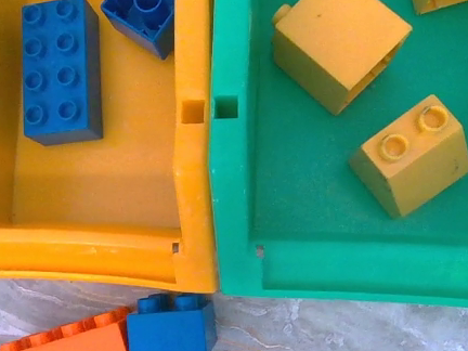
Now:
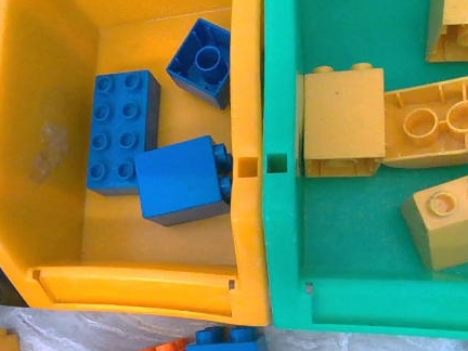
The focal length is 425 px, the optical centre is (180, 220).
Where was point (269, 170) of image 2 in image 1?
[217, 115]
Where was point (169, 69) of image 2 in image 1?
[105, 7]
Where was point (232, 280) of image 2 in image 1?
[176, 242]
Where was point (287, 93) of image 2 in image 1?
[240, 25]
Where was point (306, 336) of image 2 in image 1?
[255, 302]
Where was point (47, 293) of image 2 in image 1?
out of view
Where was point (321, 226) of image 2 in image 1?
[274, 186]
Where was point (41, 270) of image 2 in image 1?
out of view
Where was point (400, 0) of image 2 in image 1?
out of view
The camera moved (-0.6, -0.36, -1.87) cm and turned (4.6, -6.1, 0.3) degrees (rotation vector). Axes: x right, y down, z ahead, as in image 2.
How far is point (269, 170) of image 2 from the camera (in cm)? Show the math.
Match in image 1: (217, 115)
Lens distortion: small
Corrected for the turn = (217, 115) rotated by (-4.6, 6.1, -0.3) degrees = (262, 149)
Shift in y = 149 - 170 = -21 px
Pixels from centre = 149 - 220 = -71 px
Depth = (focal length * move down - pixels from centre * move ahead) / shift = (425 * (-0.36) - (-71) * (-1.87)) / (-21) = (-153 - 132.77) / (-21) = -285.77 / (-21) = 13.6 cm
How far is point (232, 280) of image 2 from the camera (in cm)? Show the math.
Match in image 1: (176, 242)
Lens distortion: small
Corrected for the turn = (176, 242) rotated by (-4.6, 6.1, -0.3) degrees = (222, 277)
Shift in x = 222 - 232 = -10 px
Pixels from centre = 222 - 180 = 42 px
Depth = (focal length * move right - pixels from centre * move ahead) / shift = (425 * (-0.6) - 42 * (-1.87)) / (-10) = (-255 - (-78.54)) / (-10) = -176.46 / (-10) = 17.6 cm
